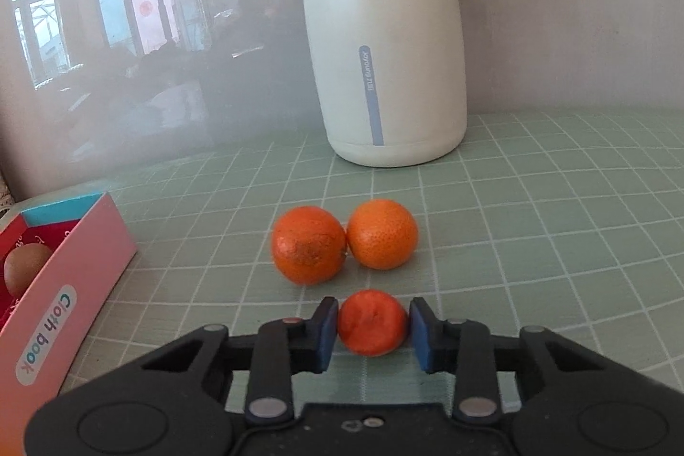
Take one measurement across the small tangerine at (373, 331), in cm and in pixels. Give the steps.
Real span ≈ 2.5 cm
Edge pixels: (373, 289), (373, 356)
Span in pixels = 356 - 289 = 67 px
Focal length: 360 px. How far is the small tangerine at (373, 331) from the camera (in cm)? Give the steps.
Depth = focal length × real span / span in pixels = 360 × 2.5 / 67 = 13.4 cm
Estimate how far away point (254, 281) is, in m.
0.202
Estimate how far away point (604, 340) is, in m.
0.136
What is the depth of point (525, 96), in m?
0.357
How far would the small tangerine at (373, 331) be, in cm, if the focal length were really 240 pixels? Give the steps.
Depth = focal length × real span / span in pixels = 240 × 2.5 / 67 = 9.0 cm
